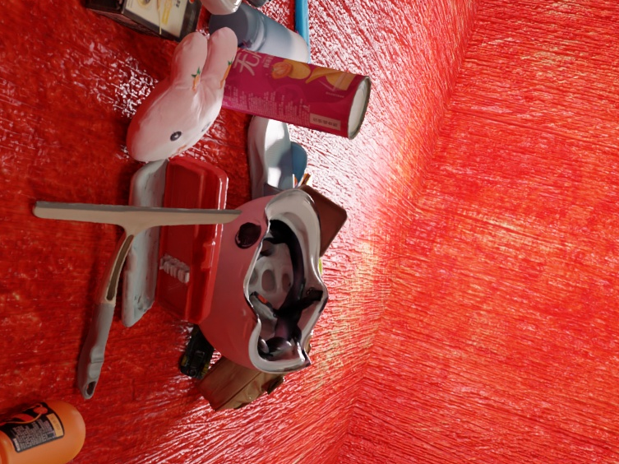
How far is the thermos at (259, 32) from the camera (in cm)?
95.6
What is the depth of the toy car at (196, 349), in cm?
111.8
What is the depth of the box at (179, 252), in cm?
86.1
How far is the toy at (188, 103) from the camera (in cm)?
77.4
